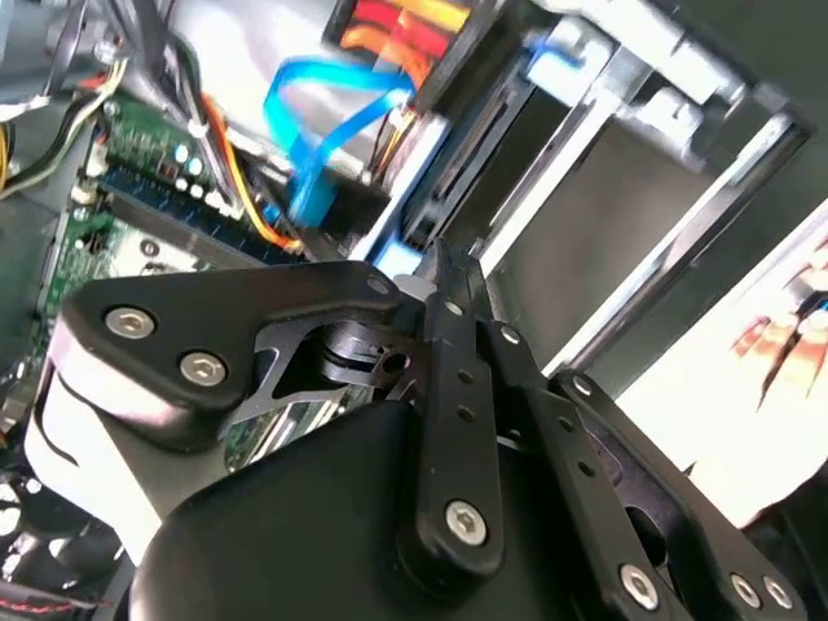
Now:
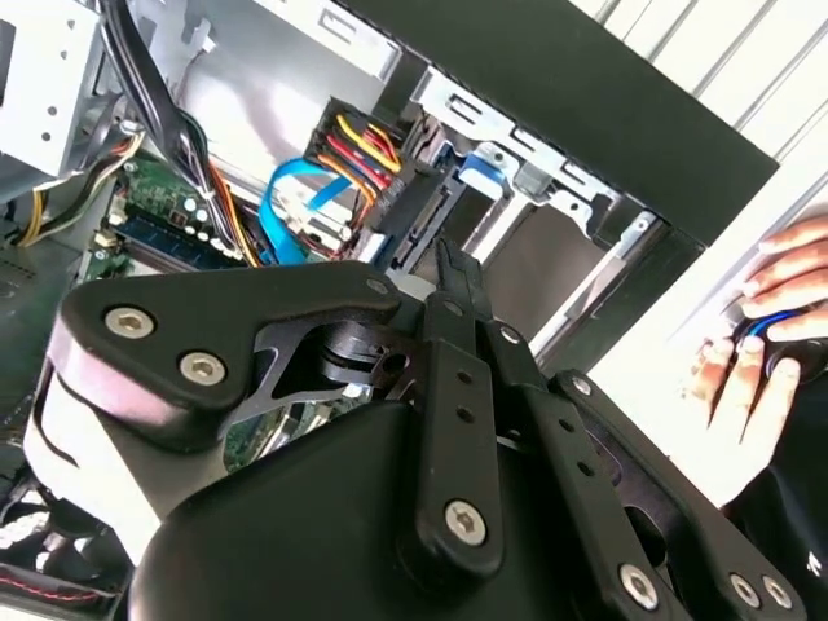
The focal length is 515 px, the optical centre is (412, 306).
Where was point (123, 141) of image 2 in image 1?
[100, 72]
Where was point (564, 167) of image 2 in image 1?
[677, 49]
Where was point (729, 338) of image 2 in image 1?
[793, 313]
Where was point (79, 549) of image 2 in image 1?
[55, 552]
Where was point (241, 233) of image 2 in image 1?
[241, 183]
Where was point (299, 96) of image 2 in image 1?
[308, 25]
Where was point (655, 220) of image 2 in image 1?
[789, 128]
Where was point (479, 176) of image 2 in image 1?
[552, 74]
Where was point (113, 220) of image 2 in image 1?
[91, 171]
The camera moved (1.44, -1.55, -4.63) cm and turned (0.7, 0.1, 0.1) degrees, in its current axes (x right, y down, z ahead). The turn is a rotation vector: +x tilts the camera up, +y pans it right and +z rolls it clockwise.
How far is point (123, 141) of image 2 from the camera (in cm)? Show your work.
In image 1: (100, 72)
Lens distortion: small
Without the rotation = (100, 72) rotated by (-0.7, -0.1, -0.1) degrees = (100, 80)
Parallax in y = 80 - 141 = -61 px
Pixels from centre = 80 - 306 = -226 px
Depth = (focal length * move down - pixels from centre * move ahead) / parallax = (515 * (-1.55) - (-226) * (-4.63)) / (-61) = (-798.25 - 1046.38) / (-61) = -1844.63 / (-61) = 30.2 cm
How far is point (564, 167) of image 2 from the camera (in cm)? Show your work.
In image 1: (677, 49)
Lens distortion: small
Without the rotation = (677, 49) rotated by (-0.7, -0.1, -0.1) degrees = (674, 57)
Parallax in x = 674 - 564 = 110 px
Pixels from centre = 674 - 412 = 262 px
Depth = (focal length * move right - pixels from centre * move ahead) / parallax = (515 * 1.44 - 262 * (-4.63)) / 110 = (741.6 - (-1213.06)) / 110 = 1954.66 / 110 = 17.8 cm
